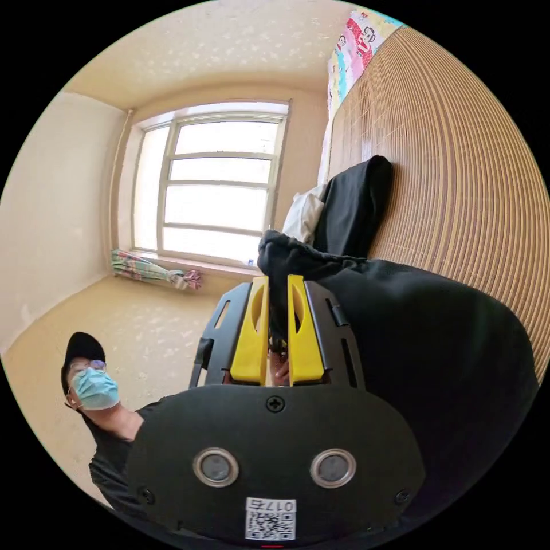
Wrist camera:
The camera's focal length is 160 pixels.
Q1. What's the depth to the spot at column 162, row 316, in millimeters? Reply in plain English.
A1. In camera coordinates, the spot at column 162, row 316 has a depth of 1391 millimeters.

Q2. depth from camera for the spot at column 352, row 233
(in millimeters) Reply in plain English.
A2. The camera sees the spot at column 352, row 233 at a depth of 426 millimeters.

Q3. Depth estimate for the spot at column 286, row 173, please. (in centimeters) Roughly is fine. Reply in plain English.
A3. The spot at column 286, row 173 is at a depth of 146 centimeters.

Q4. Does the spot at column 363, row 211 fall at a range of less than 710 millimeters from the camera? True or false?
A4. True

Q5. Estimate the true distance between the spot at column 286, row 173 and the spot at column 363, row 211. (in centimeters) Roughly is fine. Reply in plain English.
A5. The Euclidean distance from the spot at column 286, row 173 to the spot at column 363, row 211 measures 143 centimeters.

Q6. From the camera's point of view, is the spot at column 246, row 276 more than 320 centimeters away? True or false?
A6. False

